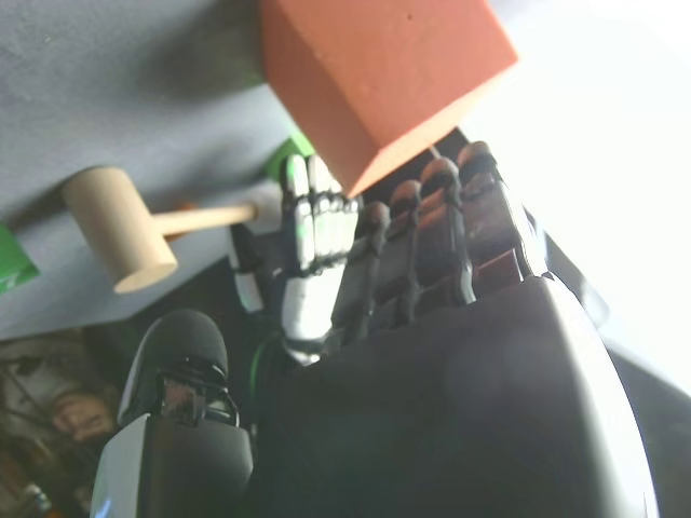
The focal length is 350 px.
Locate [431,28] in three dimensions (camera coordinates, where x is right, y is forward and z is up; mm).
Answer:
(32, 185, 129)

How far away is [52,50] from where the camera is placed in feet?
0.453

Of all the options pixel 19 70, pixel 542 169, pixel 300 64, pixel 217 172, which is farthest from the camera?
pixel 542 169

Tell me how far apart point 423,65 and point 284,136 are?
0.239m

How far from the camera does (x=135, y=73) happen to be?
7.03 inches

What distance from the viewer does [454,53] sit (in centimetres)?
18.7

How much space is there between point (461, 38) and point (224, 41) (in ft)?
0.429

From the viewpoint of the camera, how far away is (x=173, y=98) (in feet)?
0.701

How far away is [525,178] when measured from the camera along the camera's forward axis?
2.114 feet

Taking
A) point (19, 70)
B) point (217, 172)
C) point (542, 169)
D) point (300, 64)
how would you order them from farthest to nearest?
point (542, 169), point (217, 172), point (300, 64), point (19, 70)

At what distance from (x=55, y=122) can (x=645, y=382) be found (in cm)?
96.9

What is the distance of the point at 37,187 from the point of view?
203 mm

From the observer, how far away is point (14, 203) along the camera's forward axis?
20.3 centimetres

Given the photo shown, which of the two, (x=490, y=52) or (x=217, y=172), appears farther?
(x=217, y=172)

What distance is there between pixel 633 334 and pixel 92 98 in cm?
85.9

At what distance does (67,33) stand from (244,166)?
25.1 cm

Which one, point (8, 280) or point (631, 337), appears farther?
point (631, 337)

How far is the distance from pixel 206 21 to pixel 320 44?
0.201ft

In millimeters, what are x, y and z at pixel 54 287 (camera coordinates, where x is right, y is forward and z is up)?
(-314, 349, -12)

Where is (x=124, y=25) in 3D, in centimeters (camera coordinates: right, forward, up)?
(-10.6, 15.0, 10.8)

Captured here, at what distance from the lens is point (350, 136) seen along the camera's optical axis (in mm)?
195

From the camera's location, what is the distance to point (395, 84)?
17.8 centimetres
